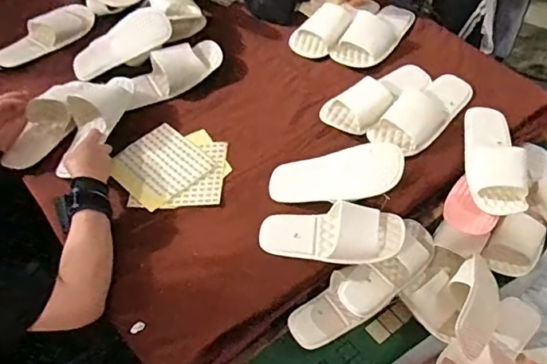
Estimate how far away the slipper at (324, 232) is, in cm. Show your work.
Opposite edges: (263, 221), (405, 241)
True size parallel to the image plane ≈ 25.4 cm
Size in pixels = sqrt((405 - 263)^2 + (241 - 221)^2) = 143 px
Focal length ≈ 500 px
Distance from the camera = focal length * true size / size in pixels = 500 * 25.4 / 143 = 88.8 cm
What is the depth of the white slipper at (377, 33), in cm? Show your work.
Opposite edges: (392, 5), (351, 68)
True size parallel to the image plane ≈ 17.8 cm
Size in pixels = sqrt((392 - 351)^2 + (68 - 5)^2) = 75 px
Distance from the camera = focal length * true size / size in pixels = 500 * 17.8 / 75 = 118.7 cm
